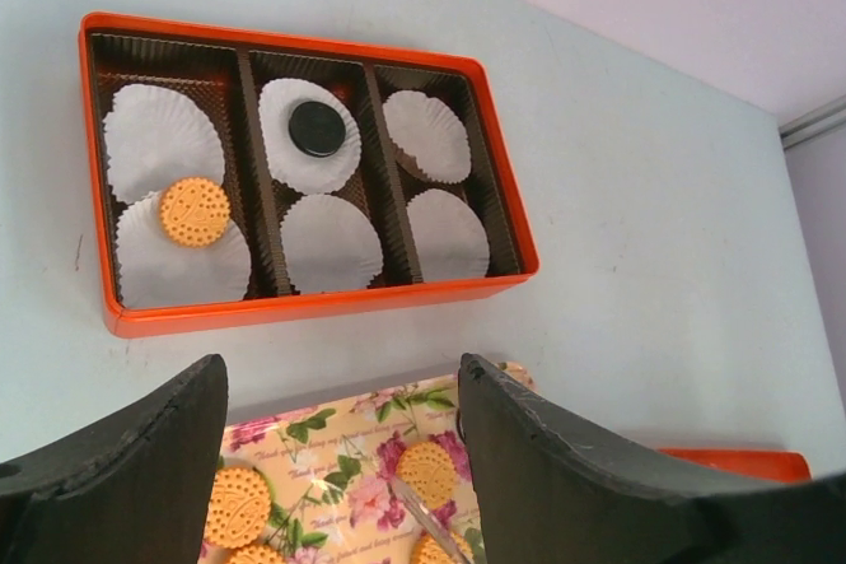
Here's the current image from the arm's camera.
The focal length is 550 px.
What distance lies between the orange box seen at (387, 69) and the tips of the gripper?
I estimate 36.0 cm.

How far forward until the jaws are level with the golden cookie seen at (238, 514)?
Roughly 3.1 cm.

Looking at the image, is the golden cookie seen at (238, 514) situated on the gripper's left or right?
I'd say left.

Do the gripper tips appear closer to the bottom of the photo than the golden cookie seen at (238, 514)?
No.

